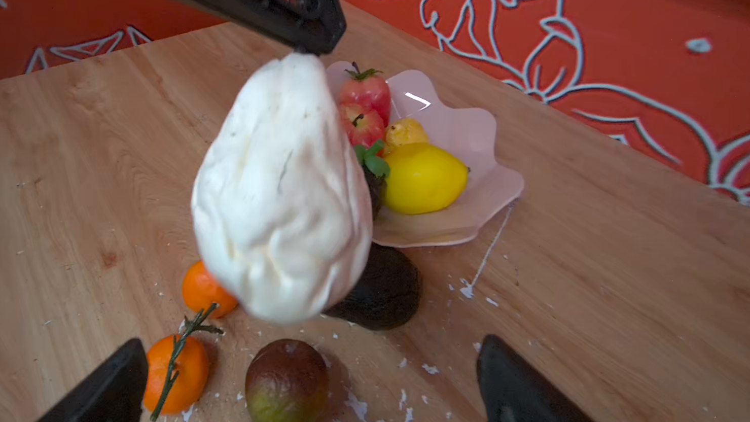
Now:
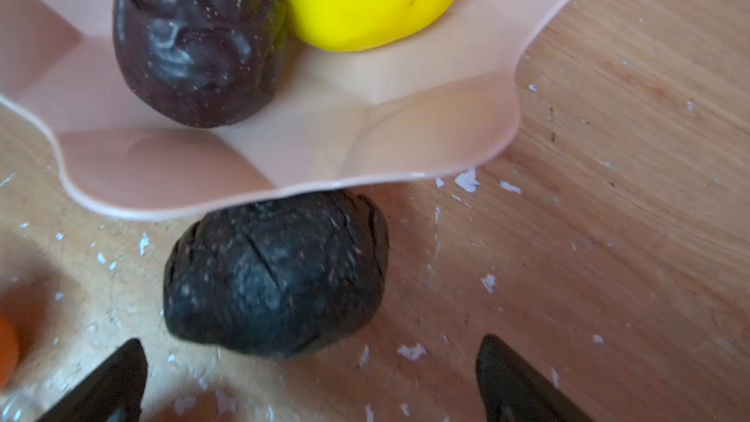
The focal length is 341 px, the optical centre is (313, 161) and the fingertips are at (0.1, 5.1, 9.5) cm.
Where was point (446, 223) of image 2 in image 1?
[453, 309]
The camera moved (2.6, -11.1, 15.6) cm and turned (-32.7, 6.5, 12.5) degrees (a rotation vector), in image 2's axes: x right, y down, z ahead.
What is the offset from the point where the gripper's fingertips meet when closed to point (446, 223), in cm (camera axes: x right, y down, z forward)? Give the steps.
Same point in image 1: (453, 309)
Lens distortion: small, but non-square pixels can throw off triangulation
Depth ~ 16.0 cm
Right of the camera ~ 6.2 cm
Down from the camera ~ 2.7 cm
From the fingertips = (right, down, depth) - fingertips = (6.2, 2.7, 16.0) - (0.1, 5.1, 9.5) = (6.1, -2.4, 6.5) cm
Between the fingers? no
